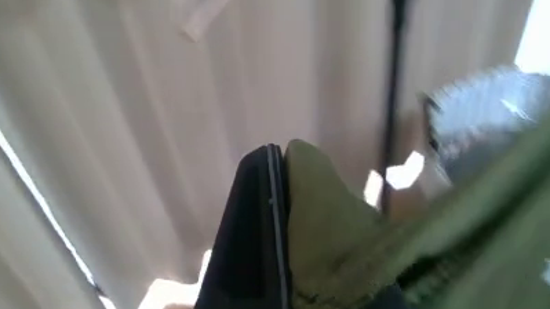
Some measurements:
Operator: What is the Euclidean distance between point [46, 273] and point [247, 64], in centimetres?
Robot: Roughly 62.2 centimetres in a straight line.
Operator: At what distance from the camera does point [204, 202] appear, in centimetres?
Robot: Its depth is about 106.2 centimetres.
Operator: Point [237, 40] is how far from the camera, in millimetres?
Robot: Roughly 884 millimetres.
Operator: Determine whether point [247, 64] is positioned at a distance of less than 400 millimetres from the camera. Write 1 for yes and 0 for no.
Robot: 0
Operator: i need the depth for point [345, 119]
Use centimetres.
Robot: Its depth is about 114.3 centimetres.
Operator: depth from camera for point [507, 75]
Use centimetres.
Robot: Point [507, 75] sits about 109.5 centimetres away.
